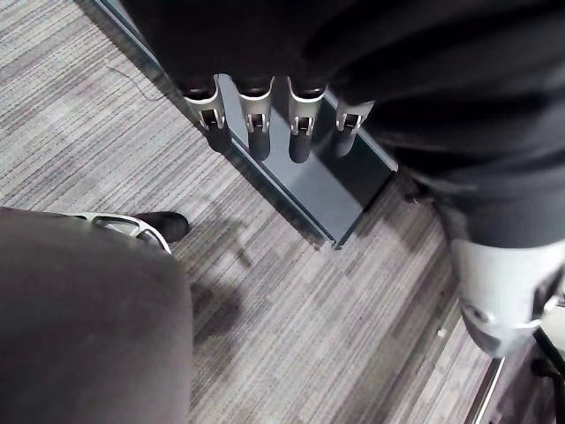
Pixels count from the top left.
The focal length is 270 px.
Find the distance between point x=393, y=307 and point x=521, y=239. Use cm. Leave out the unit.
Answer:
76
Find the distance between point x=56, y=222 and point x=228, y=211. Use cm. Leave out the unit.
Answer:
46
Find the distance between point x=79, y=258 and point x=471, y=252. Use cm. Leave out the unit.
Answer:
17
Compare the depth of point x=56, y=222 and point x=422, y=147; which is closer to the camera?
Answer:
point x=422, y=147
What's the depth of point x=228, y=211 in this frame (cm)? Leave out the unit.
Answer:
63
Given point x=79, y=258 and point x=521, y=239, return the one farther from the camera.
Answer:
point x=79, y=258
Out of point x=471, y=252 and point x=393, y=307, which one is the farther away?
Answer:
point x=393, y=307
